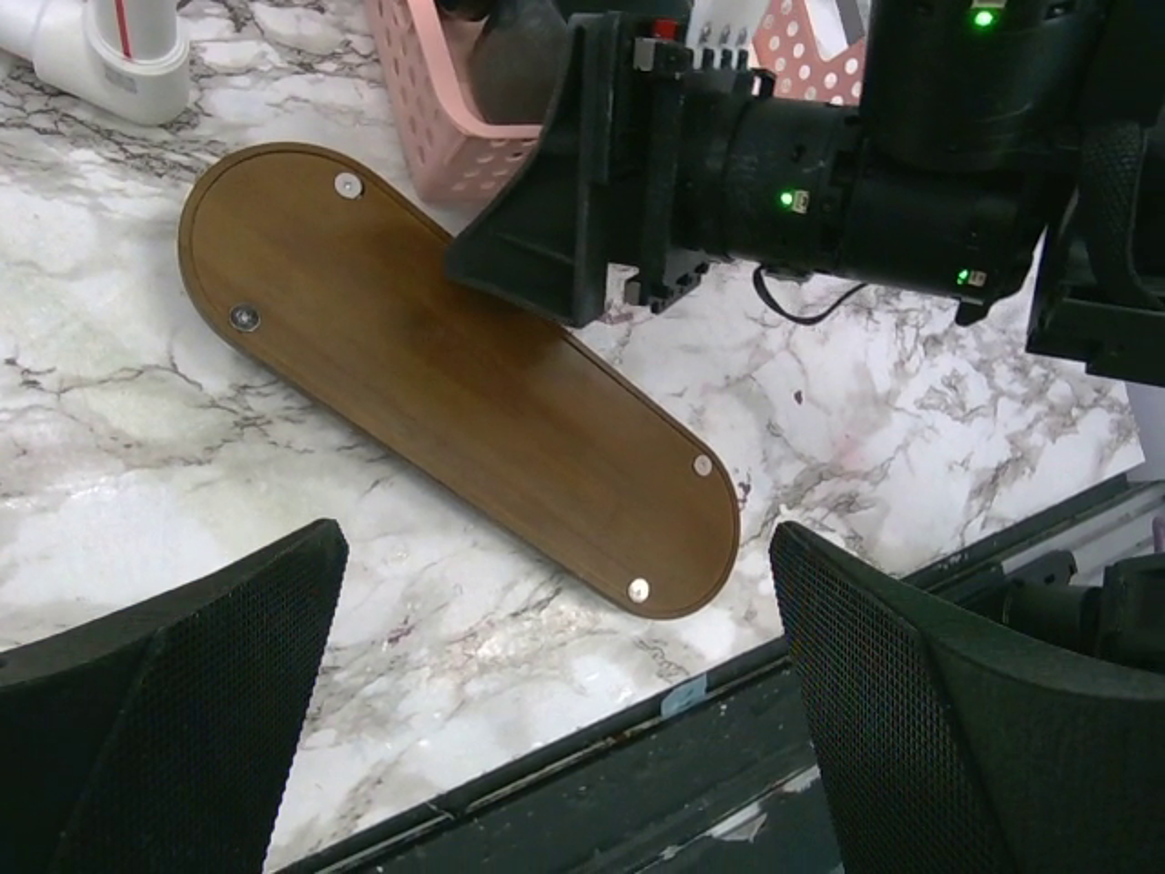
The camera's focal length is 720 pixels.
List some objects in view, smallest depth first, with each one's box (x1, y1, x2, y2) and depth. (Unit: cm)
- brown leather case: [178, 144, 739, 619], 29.9 cm
- pink plastic basket: [364, 0, 865, 204], 30.7 cm

